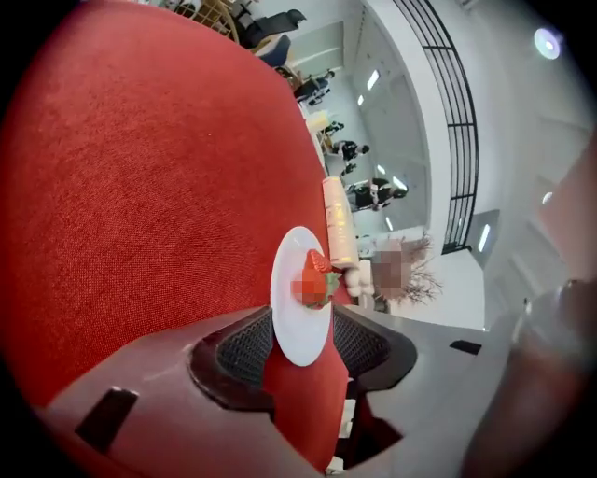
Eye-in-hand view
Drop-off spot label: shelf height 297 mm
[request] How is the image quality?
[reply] The room is brightly lit, but the fisheye image is soft, with dark corners and some pixelated patches.
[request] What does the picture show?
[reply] A gripper's two jaws are on either side of a white plate with red fruit on a red surface in a bright indoor space.
[request] Say which is nearer to the lens: the spot at pixel (250, 181) or the spot at pixel (325, 111).
[reply] The spot at pixel (250, 181).
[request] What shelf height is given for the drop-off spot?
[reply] 297 mm
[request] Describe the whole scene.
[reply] A gripper with dark textured pads is positioned around a white plate holding red strawberry-like fruit on a red surface. Beyond it are a pale orange item, some round white objects and a bunch of bare, branch-like stems. The background is a bright white room with people, chairs and a black railing, and the view appears turned on its side.
[request] Based on this photo, what's the distance between the plate at (300, 322) and the point at (340, 218)?
[reply] Approximately 0.239 m.
[request] Is distance camera to the point at (340, 218) smaller than 0.2 m?
[reply] No.
[request] From where this photo was taken, how far away is the spot at pixel (209, 215)?
[reply] Approximately 0.075 m.
